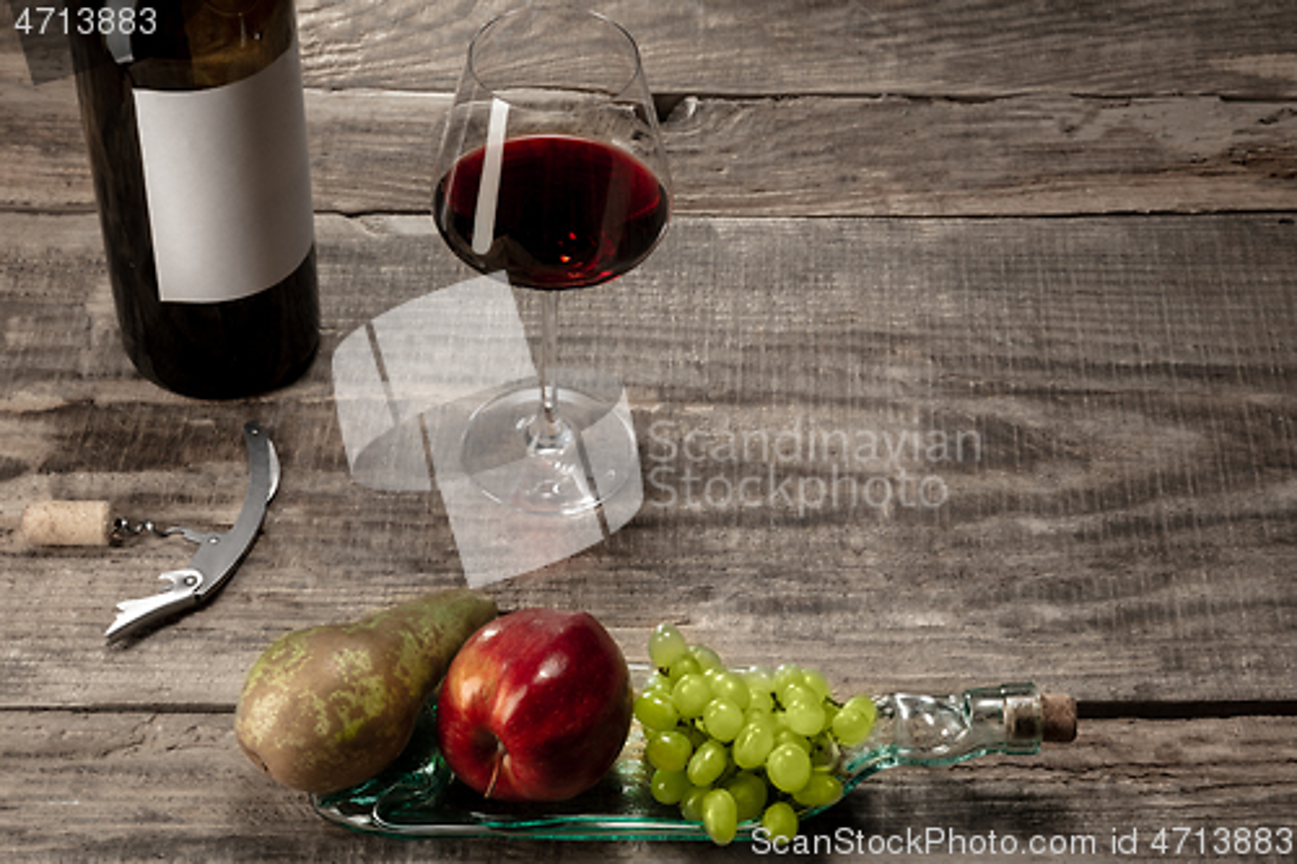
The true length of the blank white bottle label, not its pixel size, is 12.1 cm.
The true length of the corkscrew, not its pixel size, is 10.5 cm.
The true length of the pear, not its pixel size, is 11.2 cm.
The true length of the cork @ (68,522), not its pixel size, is 3.8 cm.
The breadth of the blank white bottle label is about 7.3 cm.
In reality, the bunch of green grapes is 8.7 cm wide.
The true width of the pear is 6.1 cm.
